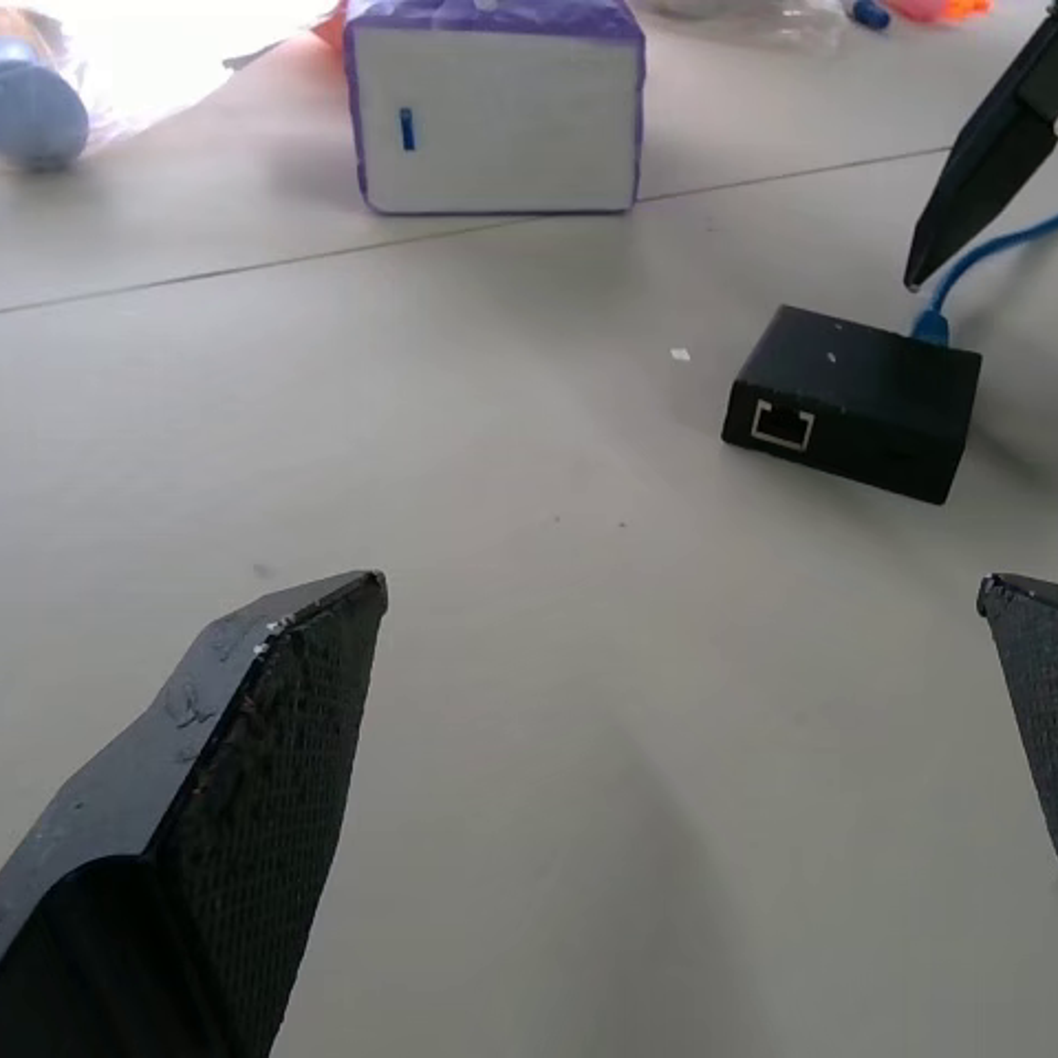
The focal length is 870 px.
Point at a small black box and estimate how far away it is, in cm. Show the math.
Position in the image: (834, 395)
Endpoints: (742, 367), (967, 431)
Size in pixels = sqrt((967 - 742)^2 + (431 - 367)^2) = 234 px
Actual size: about 5.5 cm
Distance = focal length * actual size / size in pixels = 870 * 5.5 / 234 = 20.4 cm
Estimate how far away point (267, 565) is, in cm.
17.6
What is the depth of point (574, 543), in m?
0.189
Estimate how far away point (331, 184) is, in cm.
31.3
